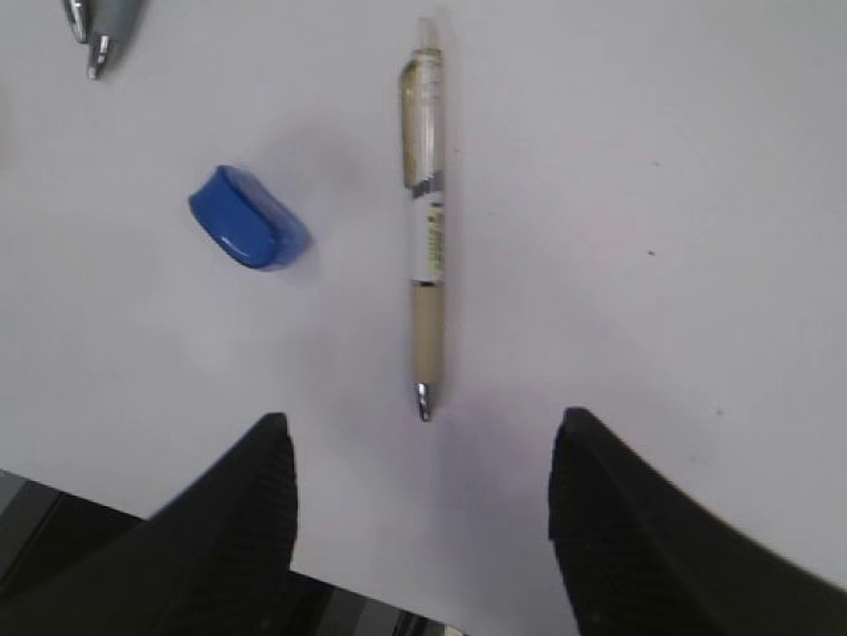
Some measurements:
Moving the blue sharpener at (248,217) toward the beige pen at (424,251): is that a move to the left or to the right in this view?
Right.
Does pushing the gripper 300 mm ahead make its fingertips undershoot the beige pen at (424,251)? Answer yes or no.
No.
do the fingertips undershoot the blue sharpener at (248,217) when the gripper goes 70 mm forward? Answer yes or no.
Yes.
